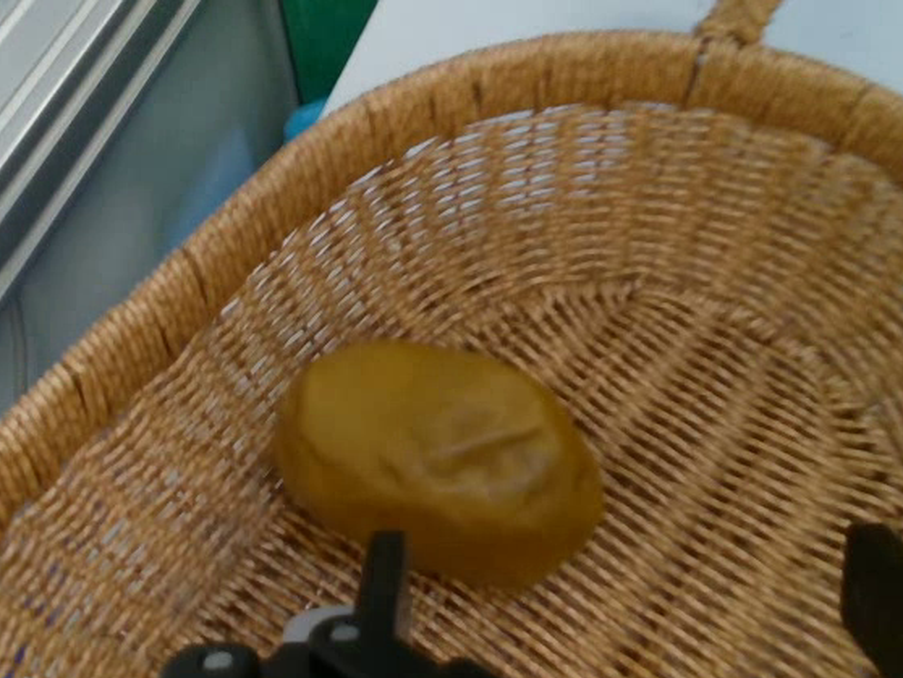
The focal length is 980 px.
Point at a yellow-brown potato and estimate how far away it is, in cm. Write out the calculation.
Location: (439, 460)
Edges: (288, 388), (595, 527)
Apparent size = √((595 − 288)² + (527 − 388)²) = 337 px
Real size ≈ 9.0 cm
Distance = focal length × real size ÷ apparent size = 980 × 9.0 ÷ 337 = 26.2 cm
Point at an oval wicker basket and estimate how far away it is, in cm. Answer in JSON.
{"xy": [117, 348], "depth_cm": 25.2}
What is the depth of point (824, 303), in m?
0.321
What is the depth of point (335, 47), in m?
0.731
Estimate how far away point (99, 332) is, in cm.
24.8
